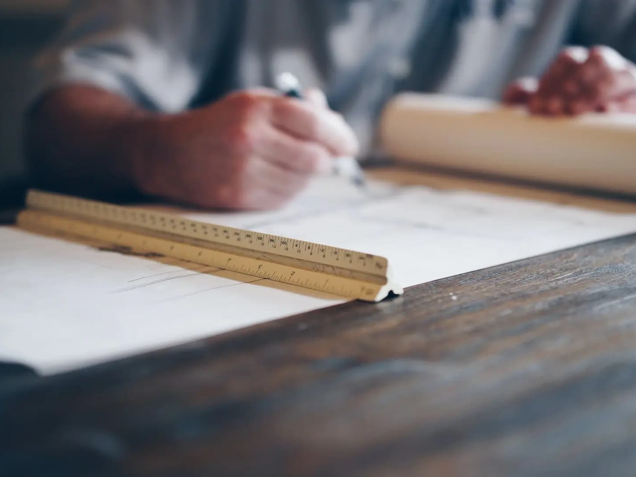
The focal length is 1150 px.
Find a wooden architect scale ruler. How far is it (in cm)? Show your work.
Pixel: (210, 244)
Opposite edges: (27, 207), (400, 289)
Apparent size = √((400 − 27)² + (289 − 207)²) = 382 px
True size ≈ 21.0 cm
Depth = focal length × true size ÷ apparent size = 1150 × 21.0 ÷ 382 = 63.2 cm
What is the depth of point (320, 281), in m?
0.585
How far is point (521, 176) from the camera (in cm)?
85.6
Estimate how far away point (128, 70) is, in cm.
90.8
